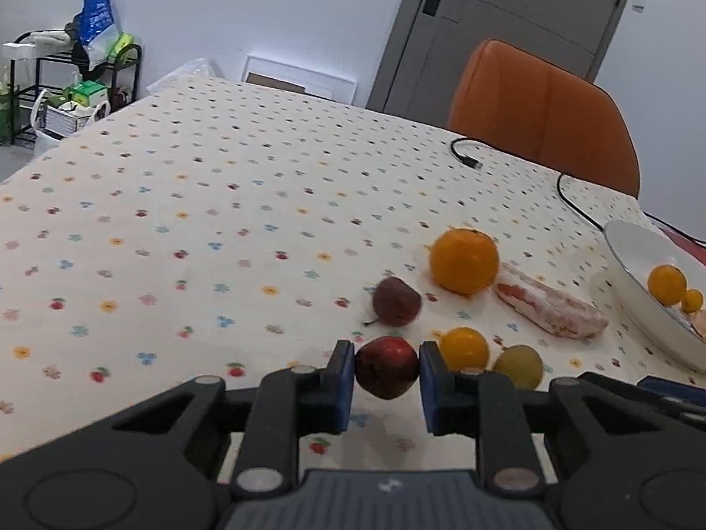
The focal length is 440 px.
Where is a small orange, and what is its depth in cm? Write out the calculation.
Pixel: (463, 257)
Opposite edges: (430, 249), (497, 272)
Size in pixels = sqrt((497 - 430)^2 + (272 - 249)^2) = 71 px
Real size ≈ 4.4 cm
Depth = focal length * real size / size in pixels = 440 * 4.4 / 71 = 27.3 cm
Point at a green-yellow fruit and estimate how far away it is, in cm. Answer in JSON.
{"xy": [518, 363], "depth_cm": 19.4}
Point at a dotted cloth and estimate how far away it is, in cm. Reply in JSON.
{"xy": [221, 228], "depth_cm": 24.5}
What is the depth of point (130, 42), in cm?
137.5
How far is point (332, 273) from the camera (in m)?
0.244
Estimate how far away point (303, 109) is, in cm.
49.0
